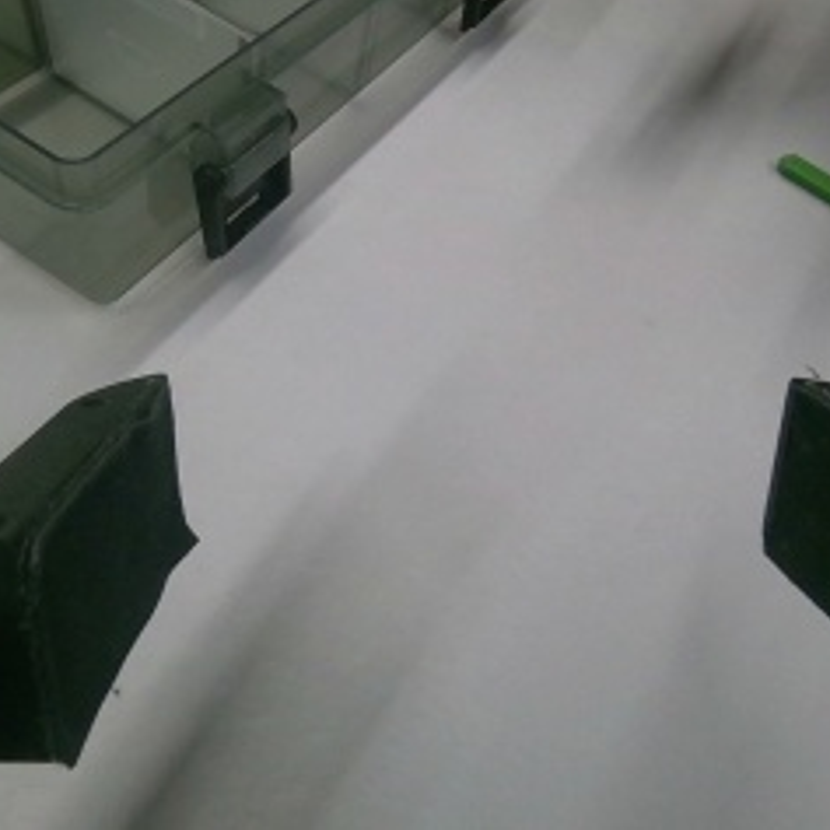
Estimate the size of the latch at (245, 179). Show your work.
Real size ~ 2.9 cm
Opposite edges: (245, 99), (245, 236)
Size in pixels = 236 - 99 = 137 px
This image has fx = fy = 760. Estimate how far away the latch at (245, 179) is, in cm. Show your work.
Distance from the camera = focal length * real size / size in pixels = 760 * 2.9 / 137 = 16.1 cm
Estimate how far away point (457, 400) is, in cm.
16.6
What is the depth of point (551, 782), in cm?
13.1
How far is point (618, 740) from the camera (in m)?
0.137
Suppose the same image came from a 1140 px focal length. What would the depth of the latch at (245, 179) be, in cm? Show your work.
Distance from the camera = focal length * real size / size in pixels = 1140 * 2.9 / 137 = 24.1 cm
